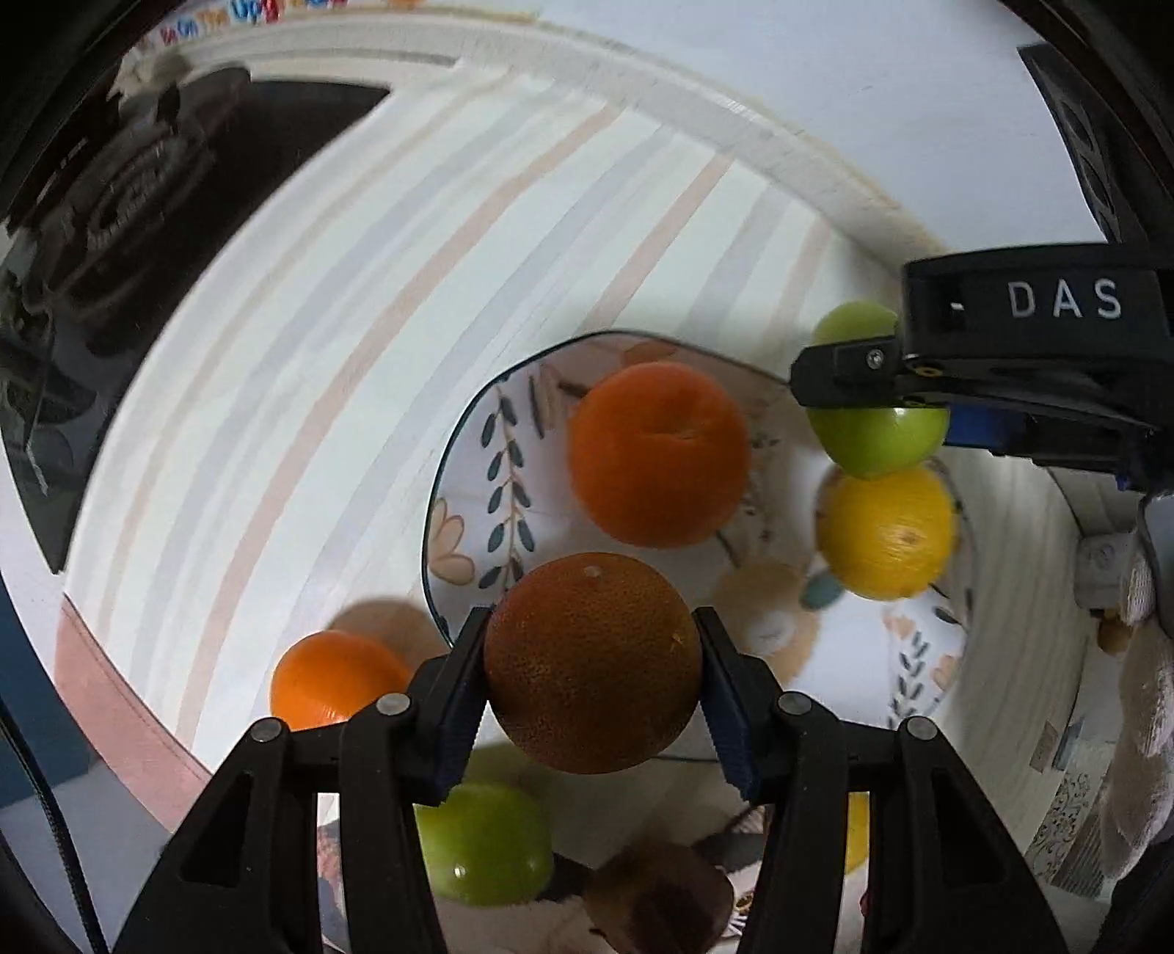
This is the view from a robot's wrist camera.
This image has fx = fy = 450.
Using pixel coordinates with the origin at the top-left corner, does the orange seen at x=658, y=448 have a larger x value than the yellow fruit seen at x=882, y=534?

no

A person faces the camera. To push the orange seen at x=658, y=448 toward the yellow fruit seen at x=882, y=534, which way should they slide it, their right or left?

left

